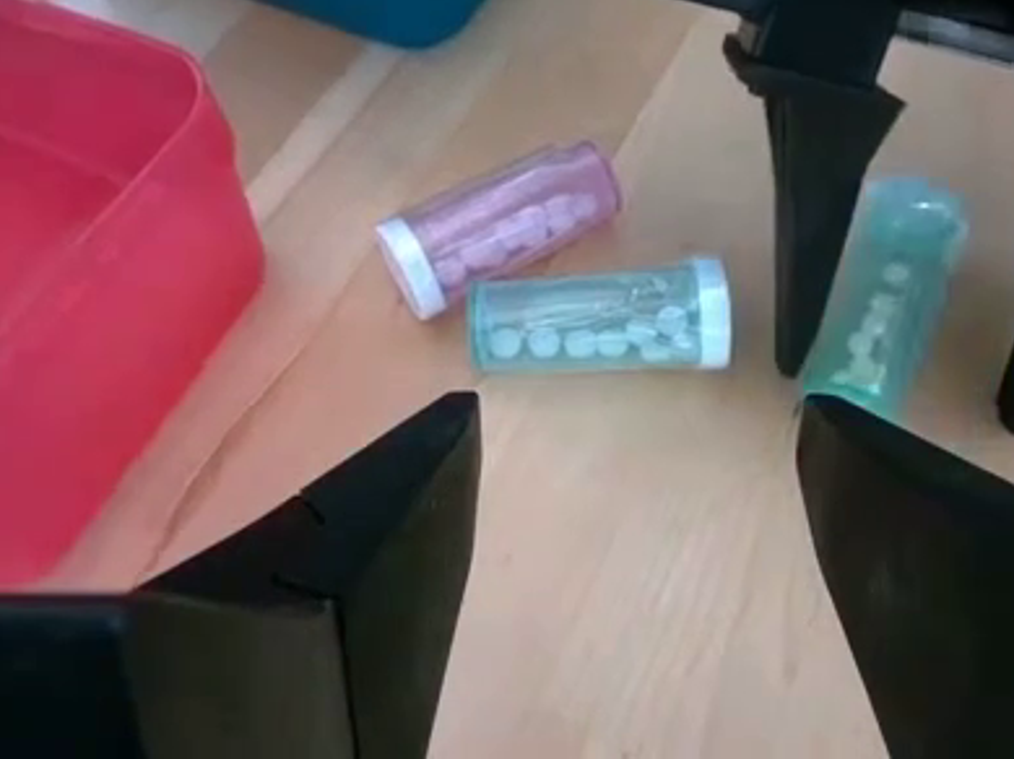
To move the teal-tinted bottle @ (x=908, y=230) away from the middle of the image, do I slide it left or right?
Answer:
Right.
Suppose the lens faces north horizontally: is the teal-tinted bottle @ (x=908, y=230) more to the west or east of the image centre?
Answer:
East.
